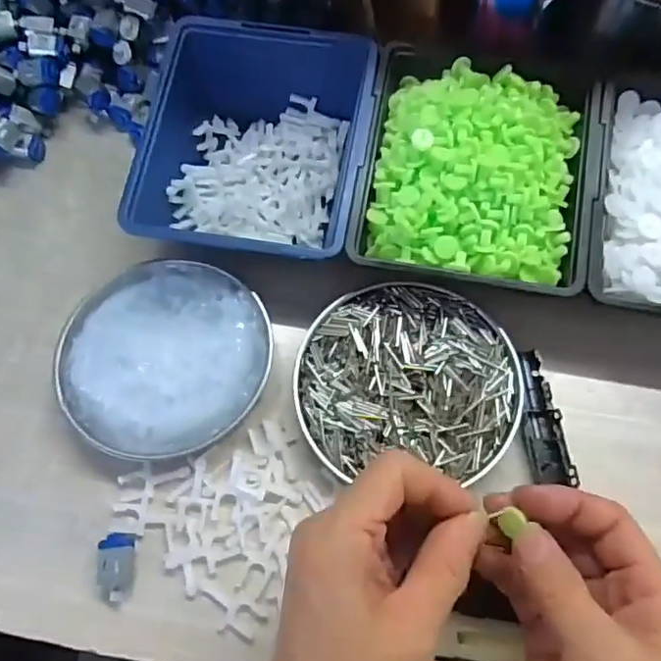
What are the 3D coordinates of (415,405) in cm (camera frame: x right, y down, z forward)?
(5.1, 4.5, 35.3)

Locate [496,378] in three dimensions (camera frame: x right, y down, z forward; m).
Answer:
(0.101, 0.029, 0.357)

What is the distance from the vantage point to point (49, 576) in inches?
13.60

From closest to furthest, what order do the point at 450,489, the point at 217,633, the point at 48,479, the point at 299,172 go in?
the point at 450,489
the point at 217,633
the point at 48,479
the point at 299,172

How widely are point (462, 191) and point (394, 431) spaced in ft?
0.491

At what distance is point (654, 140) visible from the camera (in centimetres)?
36.8

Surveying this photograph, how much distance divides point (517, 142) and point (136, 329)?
0.270 metres

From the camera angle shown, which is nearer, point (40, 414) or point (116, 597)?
point (116, 597)

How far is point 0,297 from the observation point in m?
0.417

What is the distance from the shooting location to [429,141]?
14.19 inches

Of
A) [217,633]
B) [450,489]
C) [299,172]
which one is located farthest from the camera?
[299,172]

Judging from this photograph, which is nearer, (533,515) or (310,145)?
(533,515)

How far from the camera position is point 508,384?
35.6 cm

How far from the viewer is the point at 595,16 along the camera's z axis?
16.48 inches

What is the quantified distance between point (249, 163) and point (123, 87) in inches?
5.10

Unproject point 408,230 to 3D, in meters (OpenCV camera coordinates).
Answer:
(0.048, -0.061, 0.360)

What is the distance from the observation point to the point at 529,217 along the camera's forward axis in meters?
0.356

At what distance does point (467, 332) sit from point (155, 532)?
221 mm

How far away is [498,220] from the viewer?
35.9 centimetres

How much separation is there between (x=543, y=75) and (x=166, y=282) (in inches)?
13.07

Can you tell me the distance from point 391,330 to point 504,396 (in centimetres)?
7.9

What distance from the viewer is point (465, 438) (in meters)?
0.346

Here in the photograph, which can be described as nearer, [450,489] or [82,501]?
[450,489]
